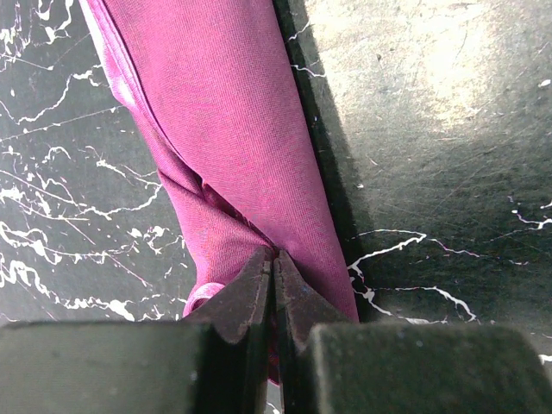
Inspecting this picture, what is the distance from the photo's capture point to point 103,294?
25.9 centimetres

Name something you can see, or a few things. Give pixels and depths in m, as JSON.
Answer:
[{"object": "napkin", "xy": [213, 112], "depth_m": 0.127}]

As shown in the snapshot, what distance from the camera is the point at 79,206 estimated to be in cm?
24.7

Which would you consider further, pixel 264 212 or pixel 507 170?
pixel 264 212

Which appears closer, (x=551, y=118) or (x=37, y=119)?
(x=551, y=118)

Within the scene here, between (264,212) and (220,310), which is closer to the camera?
(220,310)

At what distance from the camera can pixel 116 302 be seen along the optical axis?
9.90 inches

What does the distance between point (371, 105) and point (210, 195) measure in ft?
0.22

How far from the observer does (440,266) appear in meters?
0.12

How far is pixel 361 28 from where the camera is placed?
0.12 meters

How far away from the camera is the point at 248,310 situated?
0.09m

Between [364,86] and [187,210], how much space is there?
80 mm

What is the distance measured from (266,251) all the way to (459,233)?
6.5 centimetres

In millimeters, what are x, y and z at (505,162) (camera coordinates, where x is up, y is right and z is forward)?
(12, 64, 102)

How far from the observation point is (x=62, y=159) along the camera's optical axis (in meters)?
0.24

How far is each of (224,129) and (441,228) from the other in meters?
0.08

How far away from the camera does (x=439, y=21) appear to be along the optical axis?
10.3cm

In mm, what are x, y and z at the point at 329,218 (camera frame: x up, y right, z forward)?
(-4, 18, 129)
